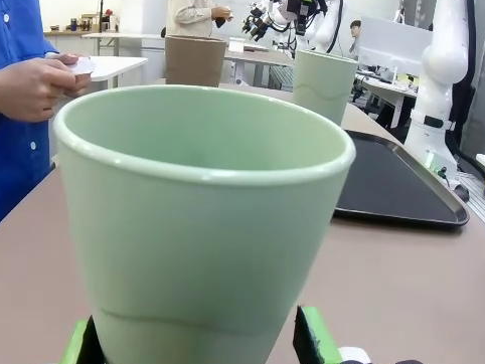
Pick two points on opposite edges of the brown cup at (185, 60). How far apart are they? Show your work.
Actual size ≈ 7.8 cm
Edges: (165, 59), (222, 63)
Size in pixels = sqrt((222 - 165)^2 + (63 - 59)^2) = 57 px
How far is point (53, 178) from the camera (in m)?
0.410
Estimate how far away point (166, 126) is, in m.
0.143
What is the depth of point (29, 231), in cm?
31.5
